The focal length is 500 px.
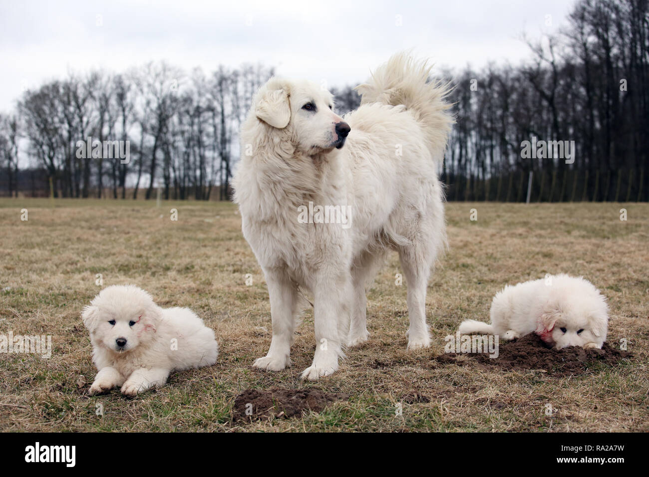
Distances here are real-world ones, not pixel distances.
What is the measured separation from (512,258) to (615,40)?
29.9m

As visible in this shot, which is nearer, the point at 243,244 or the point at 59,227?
the point at 243,244

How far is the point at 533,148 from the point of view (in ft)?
112

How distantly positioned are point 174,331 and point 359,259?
1.89 meters

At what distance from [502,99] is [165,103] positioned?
2719 cm

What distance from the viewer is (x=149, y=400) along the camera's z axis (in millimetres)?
3266

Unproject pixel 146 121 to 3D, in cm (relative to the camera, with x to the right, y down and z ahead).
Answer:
(-1506, -990, 4272)

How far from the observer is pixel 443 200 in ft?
18.2

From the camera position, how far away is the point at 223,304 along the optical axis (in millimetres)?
6238

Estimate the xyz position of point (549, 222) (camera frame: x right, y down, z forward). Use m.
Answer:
(6.43, -0.46, 14.44)

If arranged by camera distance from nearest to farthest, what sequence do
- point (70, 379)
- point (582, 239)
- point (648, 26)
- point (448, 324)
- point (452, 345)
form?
point (70, 379)
point (452, 345)
point (448, 324)
point (582, 239)
point (648, 26)

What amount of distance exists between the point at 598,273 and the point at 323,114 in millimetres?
5948

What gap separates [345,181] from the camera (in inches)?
163

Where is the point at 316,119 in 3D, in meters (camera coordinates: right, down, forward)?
(-0.06, -0.89, 3.78)

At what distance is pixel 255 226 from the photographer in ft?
13.0

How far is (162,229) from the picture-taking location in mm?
13812

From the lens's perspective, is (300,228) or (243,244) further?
(243,244)

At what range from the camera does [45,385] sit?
3.53m

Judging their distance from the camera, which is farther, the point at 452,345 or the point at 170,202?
the point at 170,202

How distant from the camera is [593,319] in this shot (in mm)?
4160

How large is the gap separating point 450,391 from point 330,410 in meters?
0.91

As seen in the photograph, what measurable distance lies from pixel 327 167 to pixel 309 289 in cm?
99

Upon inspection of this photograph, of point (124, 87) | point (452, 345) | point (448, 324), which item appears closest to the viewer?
point (452, 345)
